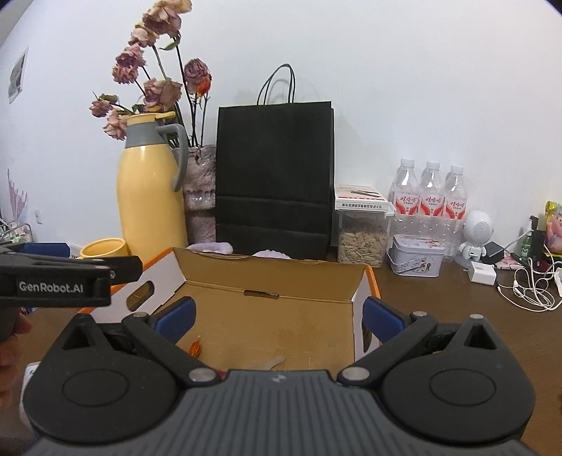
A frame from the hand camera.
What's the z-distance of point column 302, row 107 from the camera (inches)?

18.2 inches

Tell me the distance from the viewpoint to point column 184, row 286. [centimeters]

43.5 centimeters

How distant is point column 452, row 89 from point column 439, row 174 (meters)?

0.215 meters

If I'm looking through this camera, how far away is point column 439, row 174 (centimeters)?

51.7 centimeters

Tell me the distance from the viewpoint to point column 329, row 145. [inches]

18.2 inches

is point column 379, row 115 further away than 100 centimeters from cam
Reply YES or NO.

NO

